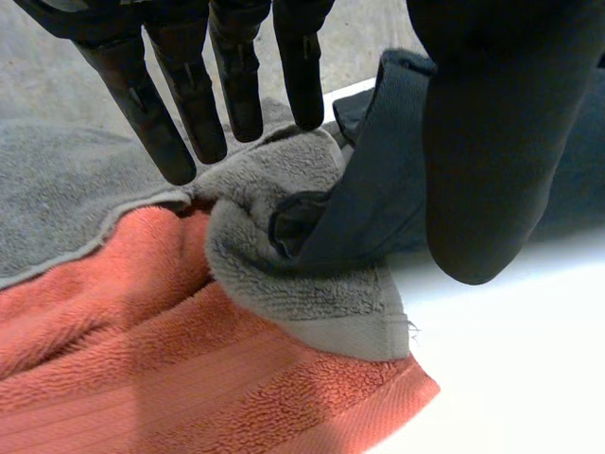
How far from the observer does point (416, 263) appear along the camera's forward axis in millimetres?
193

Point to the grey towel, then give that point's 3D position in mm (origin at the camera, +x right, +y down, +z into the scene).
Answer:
(284,274), at (-9, 21, 171)

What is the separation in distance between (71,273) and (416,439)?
18.4 cm

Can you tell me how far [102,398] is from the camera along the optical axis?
0.150 metres

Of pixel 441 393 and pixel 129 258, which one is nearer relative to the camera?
pixel 441 393

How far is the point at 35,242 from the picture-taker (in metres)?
0.216

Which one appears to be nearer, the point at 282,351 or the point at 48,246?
the point at 282,351

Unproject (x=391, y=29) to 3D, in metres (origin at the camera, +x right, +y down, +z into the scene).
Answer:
(0.135, -0.305, 0.562)

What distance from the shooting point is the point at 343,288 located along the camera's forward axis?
165 millimetres

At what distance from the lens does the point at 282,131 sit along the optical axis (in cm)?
26.7

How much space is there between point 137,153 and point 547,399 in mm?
285

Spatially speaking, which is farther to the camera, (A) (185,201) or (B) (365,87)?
(B) (365,87)

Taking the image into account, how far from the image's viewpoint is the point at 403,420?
0.130 m

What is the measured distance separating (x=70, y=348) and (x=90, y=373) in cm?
1.9

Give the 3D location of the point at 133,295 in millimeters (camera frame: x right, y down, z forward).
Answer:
(-82, 32, 179)

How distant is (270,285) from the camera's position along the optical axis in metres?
0.166

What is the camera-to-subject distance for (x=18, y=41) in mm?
427

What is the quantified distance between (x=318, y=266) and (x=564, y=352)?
4.03 inches
